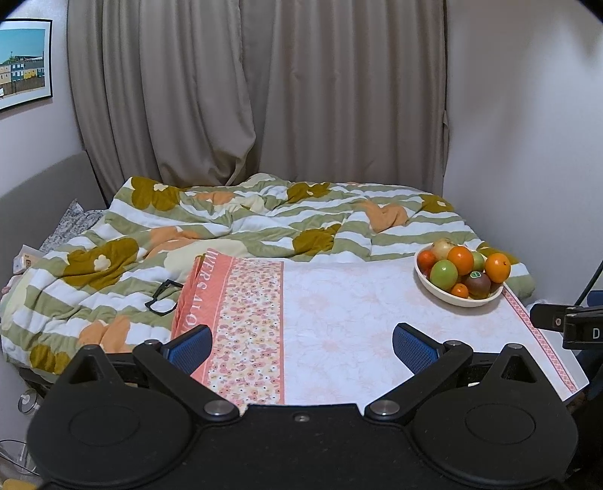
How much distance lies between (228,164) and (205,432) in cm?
154.2

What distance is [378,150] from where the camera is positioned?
1.510 metres

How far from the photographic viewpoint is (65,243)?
829 mm

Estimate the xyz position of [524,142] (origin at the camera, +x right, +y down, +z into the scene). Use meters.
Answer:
(0.881, -0.475, 0.774)

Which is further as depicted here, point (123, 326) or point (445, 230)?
point (445, 230)

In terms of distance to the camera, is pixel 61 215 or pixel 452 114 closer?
pixel 61 215

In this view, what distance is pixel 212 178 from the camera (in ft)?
4.809

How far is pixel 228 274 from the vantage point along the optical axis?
0.563 metres

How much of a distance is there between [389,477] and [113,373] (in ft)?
0.268

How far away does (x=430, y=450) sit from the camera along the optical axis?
4.3cm

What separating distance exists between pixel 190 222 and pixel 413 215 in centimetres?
94.9

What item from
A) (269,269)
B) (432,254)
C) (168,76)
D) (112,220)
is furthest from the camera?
(168,76)

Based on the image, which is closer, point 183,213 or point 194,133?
point 183,213

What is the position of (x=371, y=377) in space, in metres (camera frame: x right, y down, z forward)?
(0.096, 0.158, 0.359)

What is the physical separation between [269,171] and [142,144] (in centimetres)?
76.8

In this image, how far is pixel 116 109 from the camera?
3.761 ft

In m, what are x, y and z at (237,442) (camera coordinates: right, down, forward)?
(-0.014, 0.038, 0.050)

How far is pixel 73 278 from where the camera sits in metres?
0.731

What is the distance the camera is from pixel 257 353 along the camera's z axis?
1.315 ft

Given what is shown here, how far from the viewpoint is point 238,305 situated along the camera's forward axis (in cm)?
48.4

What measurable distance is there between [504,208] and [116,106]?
2.034m

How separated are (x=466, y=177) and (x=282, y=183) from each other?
3.216 feet

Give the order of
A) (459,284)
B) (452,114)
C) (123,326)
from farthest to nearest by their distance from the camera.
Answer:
(452,114) → (123,326) → (459,284)
